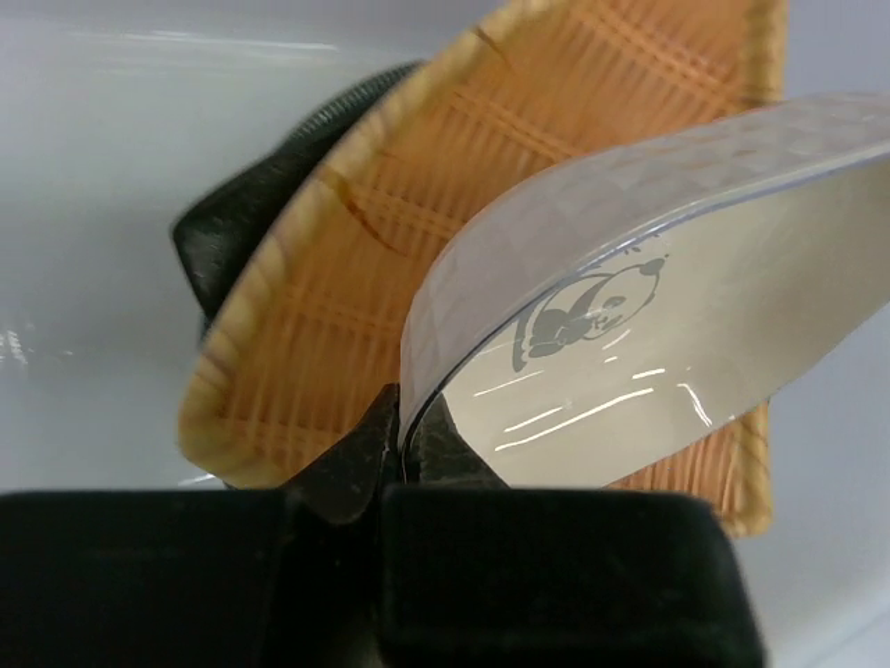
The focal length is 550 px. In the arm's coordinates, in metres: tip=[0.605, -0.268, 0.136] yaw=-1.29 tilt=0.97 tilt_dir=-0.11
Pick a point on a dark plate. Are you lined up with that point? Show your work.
Dark plate: pixel (237, 223)
Spot straight below the gripper: (372, 389)
Gap right in the image ≈ -0.043 m
Gap up in the image ≈ 0.049 m
Image right, in the arm's axes = (cos(yaw), sin(yaw)) = (cos(-1.29), sin(-1.29)) = (0.277, -0.961)
Image up, in the arm's axes = (-sin(yaw), cos(yaw)) = (0.961, 0.277)
Move = gap right × image right + gap up × image up = -0.043 × (0.277, -0.961) + 0.049 × (0.961, 0.277) = (0.035, 0.055) m
Goal = tip + move = (0.605, -0.268) + (0.035, 0.055) = (0.640, -0.213) m
Length of the move = √(0.035² + 0.055²) = 0.065 m
Lined up (within 0.02 m)? 0.065 ≥ 0.02, so no
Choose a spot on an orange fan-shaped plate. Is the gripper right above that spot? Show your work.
Orange fan-shaped plate: pixel (362, 279)
Spot straight below the gripper: (372, 389)
Gap right in the image ≈ -0.006 m
Gap up in the image ≈ 0.035 m
Image right, in the arm's axes = (cos(yaw), sin(yaw)) = (cos(-1.29), sin(-1.29)) = (0.277, -0.961)
Image up, in the arm's axes = (-sin(yaw), cos(yaw)) = (0.961, 0.277)
Move = gap right × image right + gap up × image up = -0.006 × (0.277, -0.961) + 0.035 × (0.961, 0.277) = (0.032, 0.015) m
Goal = tip + move = (0.605, -0.268) + (0.032, 0.015) = (0.637, -0.253) m
Length of the move = √(0.032² + 0.015²) = 0.035 m
Lined up (within 0.02 m)? 0.035 ≥ 0.02, so no
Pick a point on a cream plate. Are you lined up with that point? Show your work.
Cream plate: pixel (668, 376)
Spot straight below the gripper: (372, 389)
Gap right in the image ≈ 0.097 m
Gap up in the image ≈ 0.003 m
Image right, in the arm's axes = (cos(yaw), sin(yaw)) = (cos(-1.29), sin(-1.29)) = (0.277, -0.961)
Image up, in the arm's axes = (-sin(yaw), cos(yaw)) = (0.961, 0.277)
Move = gap right × image right + gap up × image up = 0.097 × (0.277, -0.961) + 0.003 × (0.961, 0.277) = (0.030, -0.092) m
Goal = tip + move = (0.605, -0.268) + (0.030, -0.092) = (0.635, -0.360) m
Length of the move = √(0.030² + (-0.092)²) = 0.097 m
Lined up (within 0.02 m)? 0.097 ≥ 0.02, so no
